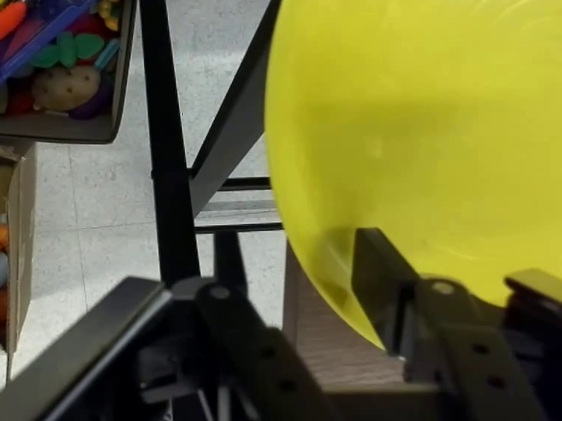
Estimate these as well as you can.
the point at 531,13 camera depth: 16.8cm
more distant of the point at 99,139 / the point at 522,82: the point at 99,139
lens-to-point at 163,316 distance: 11.4cm
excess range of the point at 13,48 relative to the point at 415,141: 31.9cm
